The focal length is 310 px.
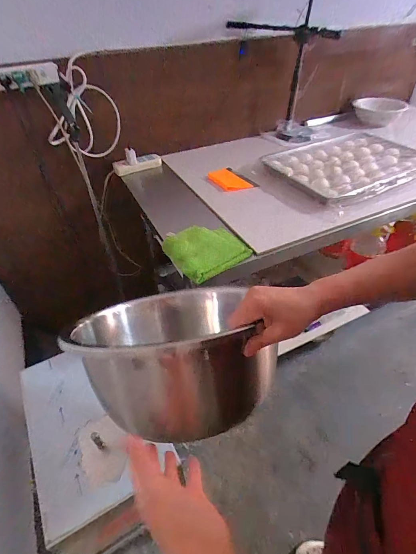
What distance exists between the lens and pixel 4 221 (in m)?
1.36

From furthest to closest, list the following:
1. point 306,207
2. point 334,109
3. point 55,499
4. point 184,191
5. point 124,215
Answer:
point 334,109, point 184,191, point 124,215, point 306,207, point 55,499

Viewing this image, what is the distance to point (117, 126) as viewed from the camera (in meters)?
1.25

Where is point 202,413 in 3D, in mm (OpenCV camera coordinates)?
(-9, 206, 458)

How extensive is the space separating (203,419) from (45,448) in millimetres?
515

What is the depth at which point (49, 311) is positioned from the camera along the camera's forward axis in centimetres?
164.1

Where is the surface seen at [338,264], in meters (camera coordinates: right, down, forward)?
(0.724, -0.071, 1.713)

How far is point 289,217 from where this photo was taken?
3.616ft

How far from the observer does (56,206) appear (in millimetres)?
1340

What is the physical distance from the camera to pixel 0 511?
0.90 metres

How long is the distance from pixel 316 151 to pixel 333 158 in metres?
0.11

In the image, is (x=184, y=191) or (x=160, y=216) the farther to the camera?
(x=160, y=216)

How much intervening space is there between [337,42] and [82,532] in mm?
1916

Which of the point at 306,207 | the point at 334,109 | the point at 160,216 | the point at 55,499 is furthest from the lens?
the point at 334,109

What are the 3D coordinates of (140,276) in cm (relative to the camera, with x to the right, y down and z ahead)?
(-35.8, 0.0, 164.6)

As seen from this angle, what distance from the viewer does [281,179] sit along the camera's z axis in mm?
1151

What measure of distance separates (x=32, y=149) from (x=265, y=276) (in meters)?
1.21

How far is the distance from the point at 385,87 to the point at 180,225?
1.81 metres

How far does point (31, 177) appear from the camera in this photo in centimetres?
124.8

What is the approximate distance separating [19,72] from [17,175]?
1.280 ft

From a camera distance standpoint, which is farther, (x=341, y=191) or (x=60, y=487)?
(x=341, y=191)

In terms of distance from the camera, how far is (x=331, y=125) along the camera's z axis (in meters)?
1.60
